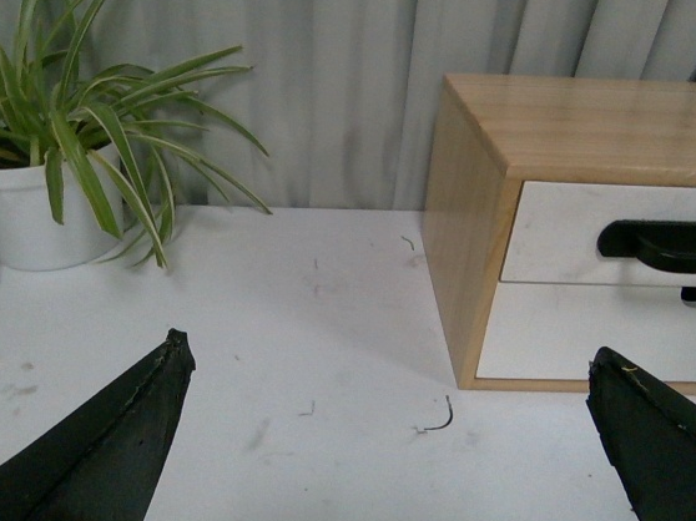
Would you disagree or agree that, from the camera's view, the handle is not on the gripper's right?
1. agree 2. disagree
2
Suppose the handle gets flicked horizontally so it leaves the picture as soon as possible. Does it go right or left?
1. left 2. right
2
